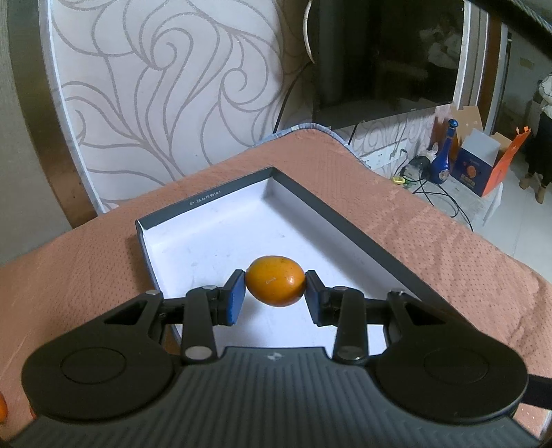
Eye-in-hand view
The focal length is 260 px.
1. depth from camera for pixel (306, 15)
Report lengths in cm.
36.1
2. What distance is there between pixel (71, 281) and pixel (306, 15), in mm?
548
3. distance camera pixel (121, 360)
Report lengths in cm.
5.2
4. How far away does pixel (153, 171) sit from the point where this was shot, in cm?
44.5
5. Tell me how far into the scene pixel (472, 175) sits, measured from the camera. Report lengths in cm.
96.7
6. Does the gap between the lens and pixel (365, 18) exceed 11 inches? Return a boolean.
true
